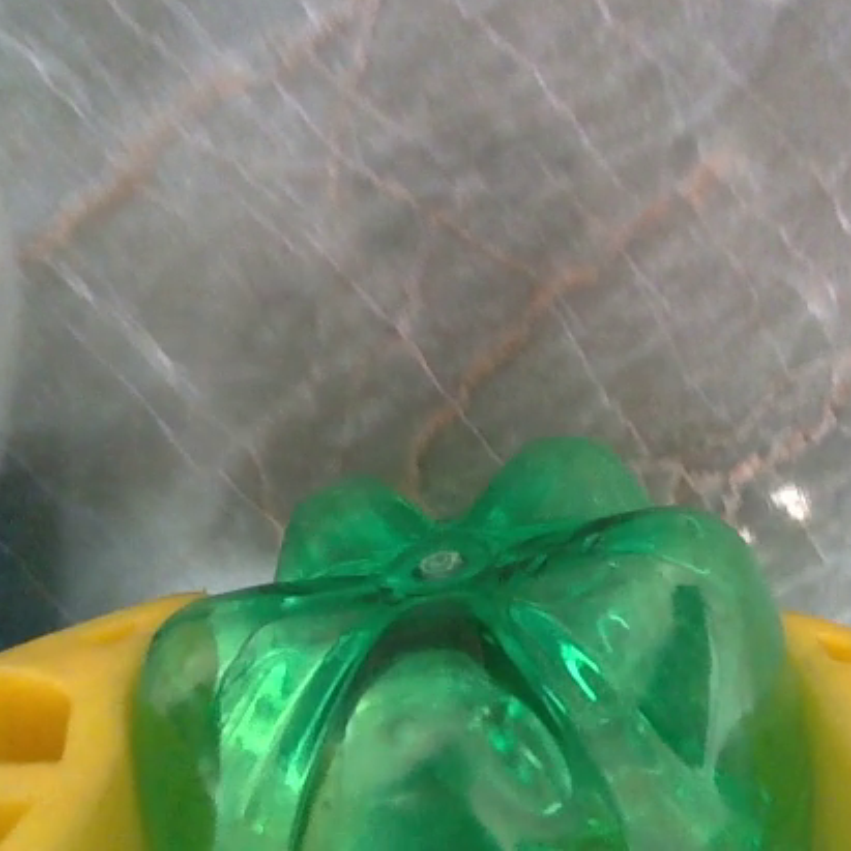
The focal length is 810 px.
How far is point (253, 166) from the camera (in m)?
0.108
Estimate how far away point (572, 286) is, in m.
0.111
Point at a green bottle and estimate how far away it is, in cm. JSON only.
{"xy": [551, 669], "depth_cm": 5.9}
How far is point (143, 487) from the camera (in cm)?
11.4
